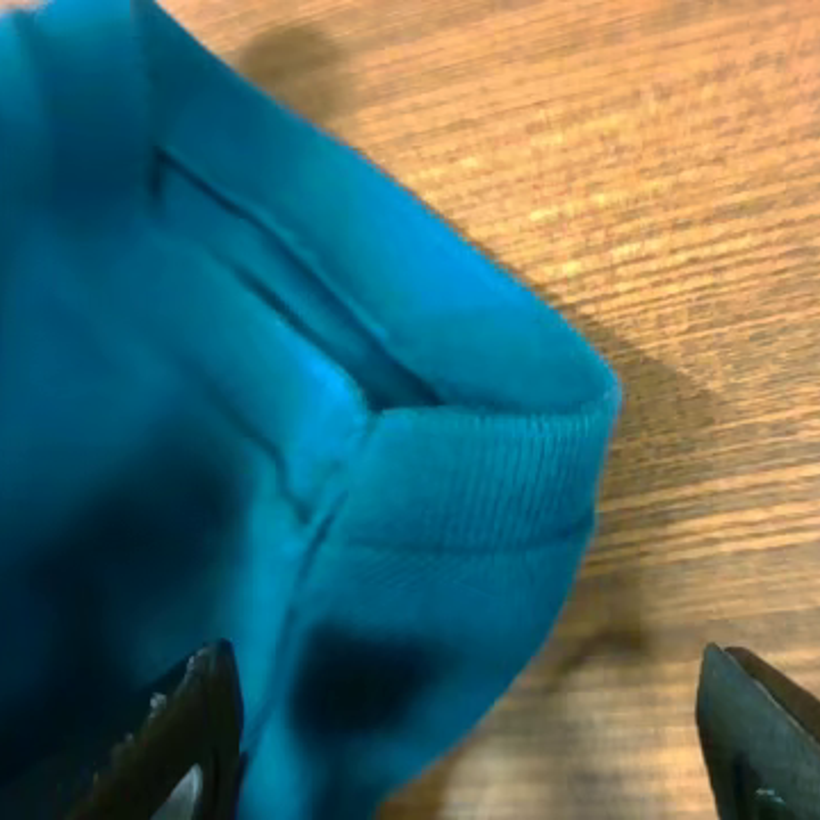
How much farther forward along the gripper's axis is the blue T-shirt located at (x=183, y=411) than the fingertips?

0.064 metres

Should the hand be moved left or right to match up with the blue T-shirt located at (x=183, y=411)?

left

